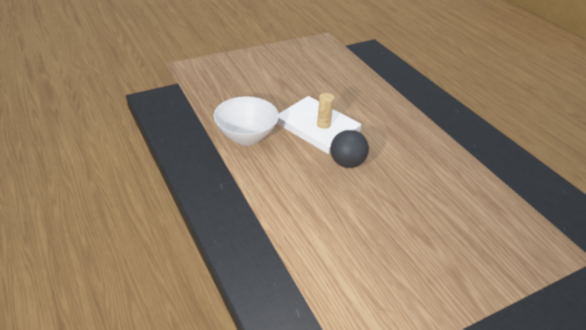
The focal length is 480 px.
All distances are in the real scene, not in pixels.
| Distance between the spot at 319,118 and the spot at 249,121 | 11.3 cm |
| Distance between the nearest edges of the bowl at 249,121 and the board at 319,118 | 2.3 cm |
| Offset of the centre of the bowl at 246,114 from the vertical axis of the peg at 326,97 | 12.4 cm |
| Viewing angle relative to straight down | 49° |
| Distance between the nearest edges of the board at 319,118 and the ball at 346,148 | 0.8 cm |
